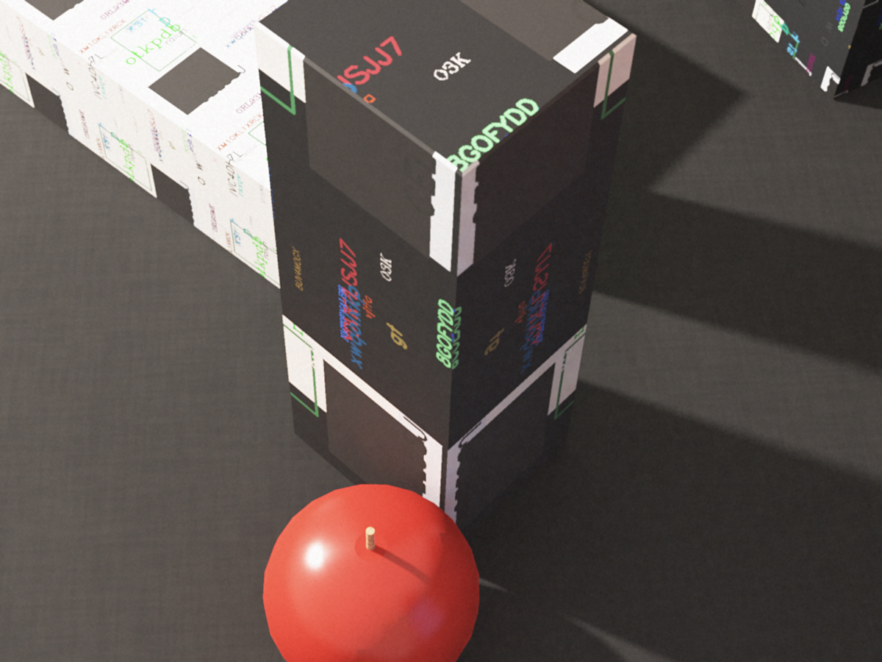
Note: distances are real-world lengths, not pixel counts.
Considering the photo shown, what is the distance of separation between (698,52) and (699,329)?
145 millimetres

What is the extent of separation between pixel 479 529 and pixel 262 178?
0.475 feet

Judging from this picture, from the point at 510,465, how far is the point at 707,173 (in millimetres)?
175

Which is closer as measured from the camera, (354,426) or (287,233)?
(287,233)

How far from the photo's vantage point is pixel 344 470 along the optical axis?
1.846ft

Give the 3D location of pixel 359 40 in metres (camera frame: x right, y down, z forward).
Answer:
(-0.021, -0.073, 0.405)

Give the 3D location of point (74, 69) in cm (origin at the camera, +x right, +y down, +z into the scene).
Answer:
(-13.9, -9.9, 60.9)

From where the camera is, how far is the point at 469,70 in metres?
0.400

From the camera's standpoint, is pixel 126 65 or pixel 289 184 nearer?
pixel 289 184

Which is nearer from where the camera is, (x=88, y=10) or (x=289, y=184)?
(x=289, y=184)

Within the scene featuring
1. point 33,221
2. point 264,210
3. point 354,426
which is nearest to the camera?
point 354,426

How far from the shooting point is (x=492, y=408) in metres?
0.496

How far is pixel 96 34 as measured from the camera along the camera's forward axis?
1.980ft

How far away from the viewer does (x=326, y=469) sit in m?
0.569

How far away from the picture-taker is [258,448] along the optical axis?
22.56 inches

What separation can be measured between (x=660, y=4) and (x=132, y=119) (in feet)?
0.800

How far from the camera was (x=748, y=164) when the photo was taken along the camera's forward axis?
2.145 feet

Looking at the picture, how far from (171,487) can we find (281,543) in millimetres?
80

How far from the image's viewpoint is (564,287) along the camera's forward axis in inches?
18.91

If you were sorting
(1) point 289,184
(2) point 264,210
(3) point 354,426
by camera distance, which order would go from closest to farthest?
(1) point 289,184 → (3) point 354,426 → (2) point 264,210

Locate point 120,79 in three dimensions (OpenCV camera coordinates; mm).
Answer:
(-118, -93, 591)

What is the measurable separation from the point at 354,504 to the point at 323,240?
0.285 ft

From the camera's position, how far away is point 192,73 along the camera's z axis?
0.594 m
